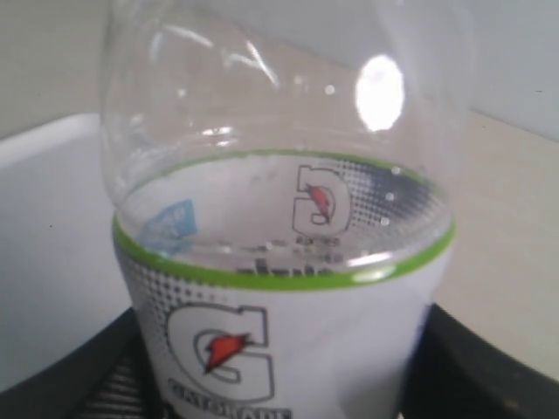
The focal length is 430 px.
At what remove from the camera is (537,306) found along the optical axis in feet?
0.954

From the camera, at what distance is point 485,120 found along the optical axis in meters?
0.483

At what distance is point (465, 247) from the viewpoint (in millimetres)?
326

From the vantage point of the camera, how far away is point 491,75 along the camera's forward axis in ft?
1.495

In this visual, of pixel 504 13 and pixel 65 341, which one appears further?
pixel 504 13

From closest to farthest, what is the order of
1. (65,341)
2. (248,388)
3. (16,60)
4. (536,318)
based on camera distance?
(248,388) → (65,341) → (536,318) → (16,60)

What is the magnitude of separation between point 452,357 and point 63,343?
218mm

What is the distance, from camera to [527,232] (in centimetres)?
34.7

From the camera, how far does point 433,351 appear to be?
0.084 meters

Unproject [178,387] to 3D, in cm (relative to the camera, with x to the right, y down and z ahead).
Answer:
(-1.8, 3.6, 8.0)

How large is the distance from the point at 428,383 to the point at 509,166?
1.276ft

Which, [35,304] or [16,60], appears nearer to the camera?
[35,304]

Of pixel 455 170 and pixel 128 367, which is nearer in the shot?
pixel 128 367

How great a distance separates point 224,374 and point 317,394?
0.054 feet

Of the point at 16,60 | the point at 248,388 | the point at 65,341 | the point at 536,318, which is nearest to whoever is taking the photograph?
the point at 248,388

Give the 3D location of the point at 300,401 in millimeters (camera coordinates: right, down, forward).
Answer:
(4, 36, 74)

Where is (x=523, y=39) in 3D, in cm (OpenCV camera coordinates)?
(23.8, -14.9, 42.2)

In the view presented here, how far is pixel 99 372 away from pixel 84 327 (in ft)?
0.619

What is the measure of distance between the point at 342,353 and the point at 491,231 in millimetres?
311

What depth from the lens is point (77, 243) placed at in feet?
0.925

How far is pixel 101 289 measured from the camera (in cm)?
25.9

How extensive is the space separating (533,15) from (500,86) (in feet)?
0.244

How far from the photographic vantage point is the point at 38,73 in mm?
442
